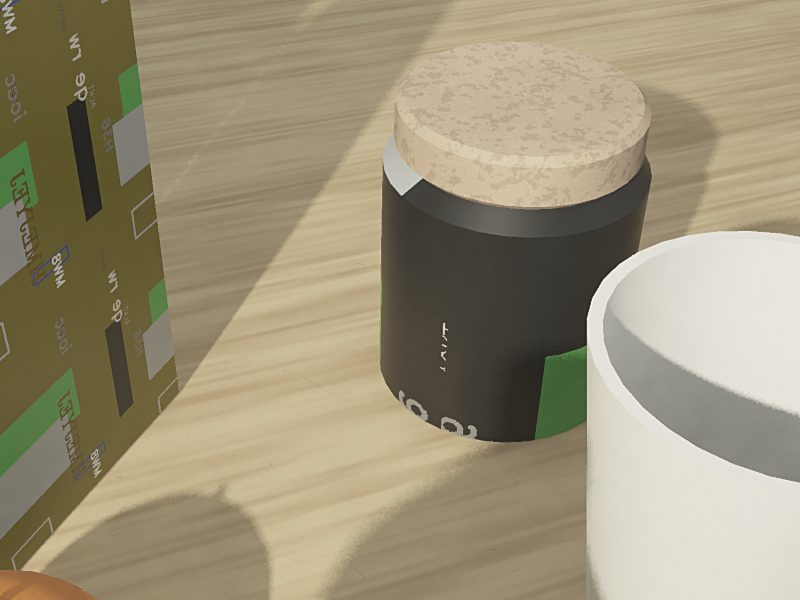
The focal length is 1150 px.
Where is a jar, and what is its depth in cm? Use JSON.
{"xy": [505, 232], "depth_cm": 28.3}
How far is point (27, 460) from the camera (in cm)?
28.3
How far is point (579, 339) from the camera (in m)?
0.31
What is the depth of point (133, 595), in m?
0.29
